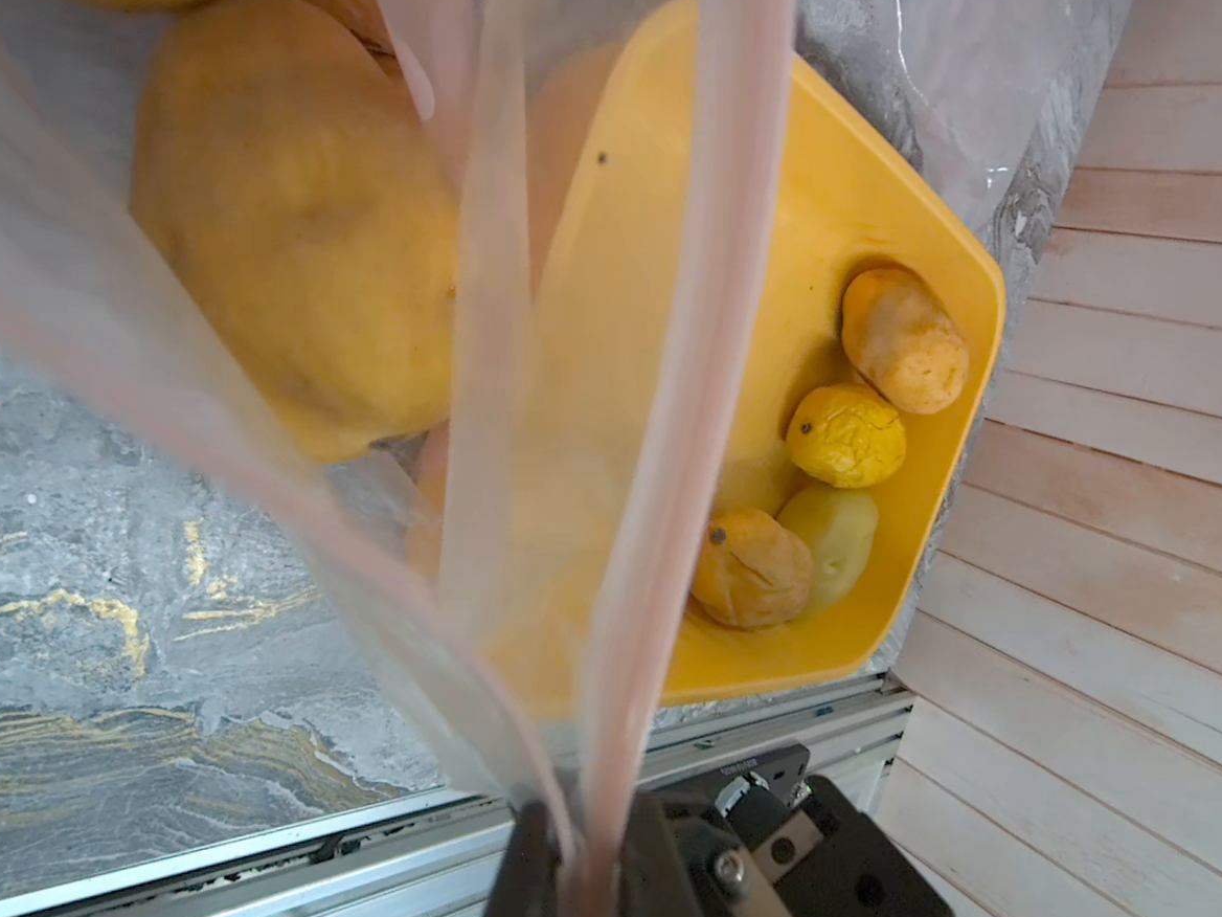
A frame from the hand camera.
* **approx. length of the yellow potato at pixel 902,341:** 9.0cm
